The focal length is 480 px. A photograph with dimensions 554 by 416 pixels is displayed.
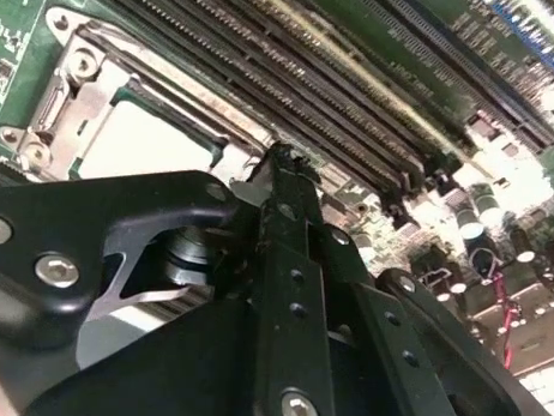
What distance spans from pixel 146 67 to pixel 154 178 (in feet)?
0.22

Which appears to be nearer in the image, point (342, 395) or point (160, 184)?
point (342, 395)

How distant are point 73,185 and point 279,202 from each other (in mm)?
52

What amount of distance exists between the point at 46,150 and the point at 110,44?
52 millimetres

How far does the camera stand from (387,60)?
15.0cm

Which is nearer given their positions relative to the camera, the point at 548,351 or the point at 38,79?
the point at 38,79

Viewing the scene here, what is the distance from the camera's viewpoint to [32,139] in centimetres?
17.1

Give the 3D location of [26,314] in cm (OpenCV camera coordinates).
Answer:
(-3.4, 1.5, 6.3)

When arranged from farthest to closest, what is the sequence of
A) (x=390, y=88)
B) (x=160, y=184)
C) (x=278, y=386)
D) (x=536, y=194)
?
(x=536, y=194), (x=390, y=88), (x=160, y=184), (x=278, y=386)

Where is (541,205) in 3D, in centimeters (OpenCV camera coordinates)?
(9.9, -0.1, 18.3)

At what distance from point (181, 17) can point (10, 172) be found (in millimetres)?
102

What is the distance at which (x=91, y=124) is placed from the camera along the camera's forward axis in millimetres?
164

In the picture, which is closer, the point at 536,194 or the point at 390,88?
the point at 390,88

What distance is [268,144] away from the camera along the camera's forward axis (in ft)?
0.55

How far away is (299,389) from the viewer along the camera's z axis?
0.07m

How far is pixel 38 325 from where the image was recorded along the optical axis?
2.54 inches

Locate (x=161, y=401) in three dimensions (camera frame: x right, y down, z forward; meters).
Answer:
(-0.015, 0.026, 0.062)

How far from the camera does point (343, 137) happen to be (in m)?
0.17

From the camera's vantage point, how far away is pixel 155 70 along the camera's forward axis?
15.4 cm

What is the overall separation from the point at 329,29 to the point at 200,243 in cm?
7.9

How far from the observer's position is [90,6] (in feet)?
0.47

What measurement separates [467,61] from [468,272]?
0.10 metres

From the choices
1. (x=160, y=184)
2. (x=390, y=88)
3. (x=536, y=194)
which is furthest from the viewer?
(x=536, y=194)
